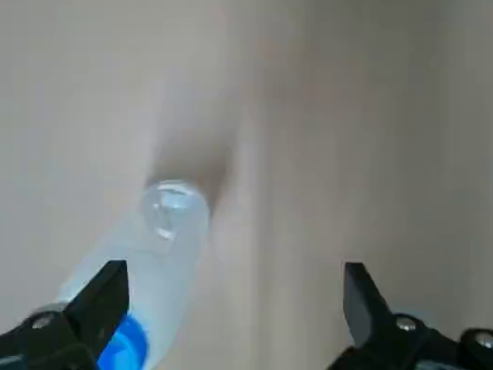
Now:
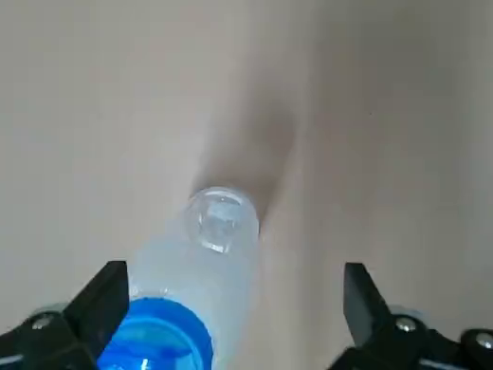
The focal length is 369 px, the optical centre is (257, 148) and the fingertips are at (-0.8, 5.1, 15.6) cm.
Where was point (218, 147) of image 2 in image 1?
[167, 143]
